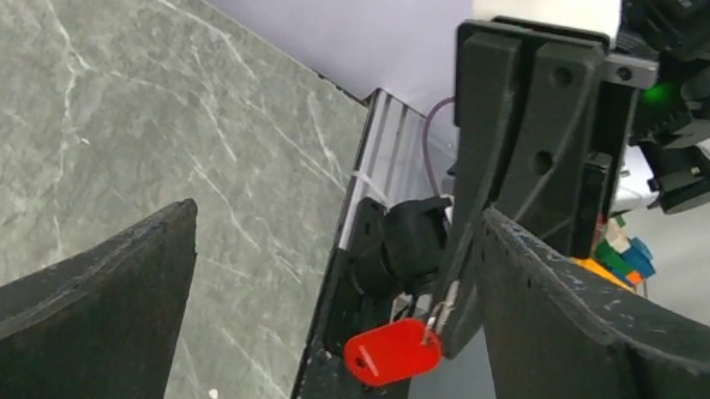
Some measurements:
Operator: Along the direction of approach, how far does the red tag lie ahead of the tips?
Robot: 0.7 centimeters
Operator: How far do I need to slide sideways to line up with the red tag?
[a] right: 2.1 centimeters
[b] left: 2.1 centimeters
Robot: [a] right: 2.1 centimeters
